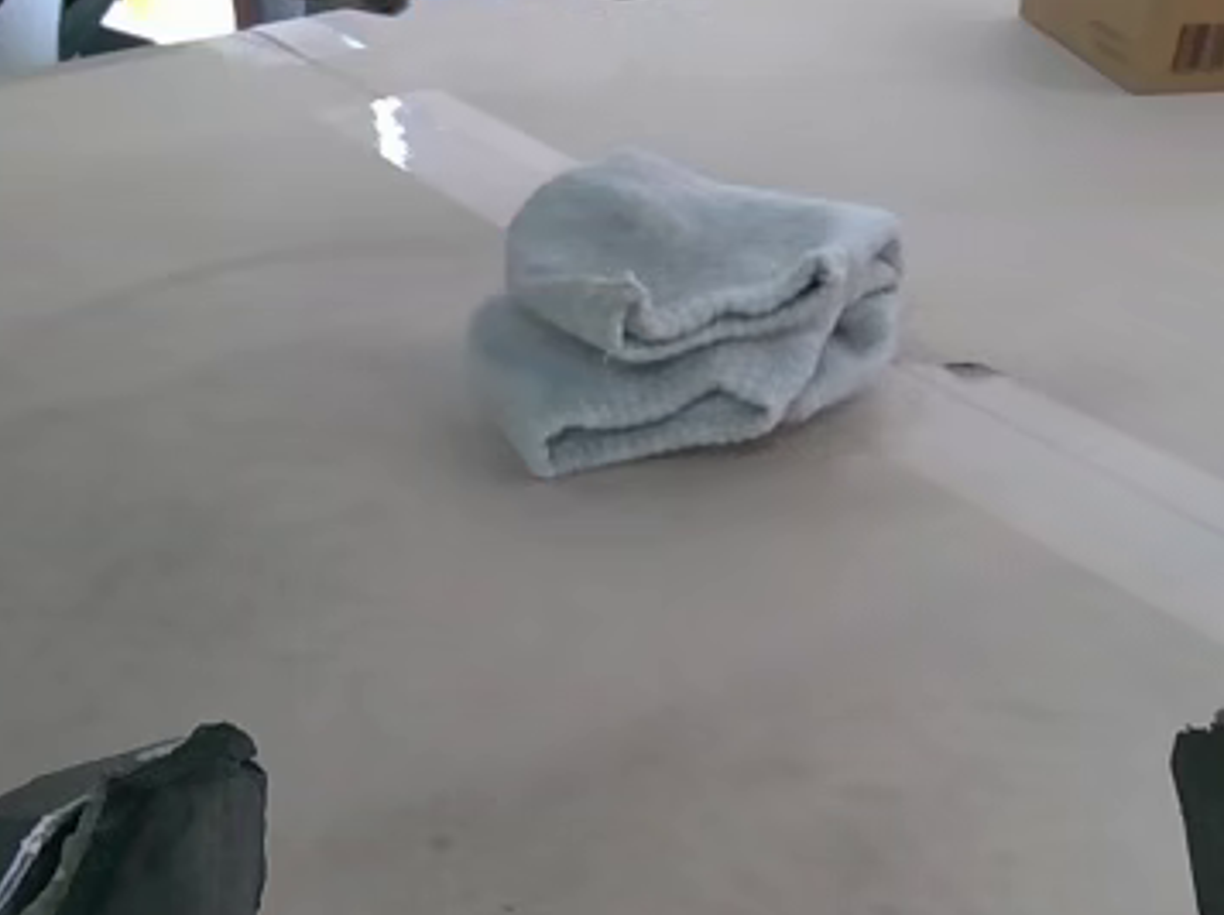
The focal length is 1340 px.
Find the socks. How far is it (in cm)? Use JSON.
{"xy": [694, 316], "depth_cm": 31.5}
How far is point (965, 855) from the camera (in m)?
0.225
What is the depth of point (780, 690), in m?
0.259
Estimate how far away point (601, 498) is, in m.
0.318
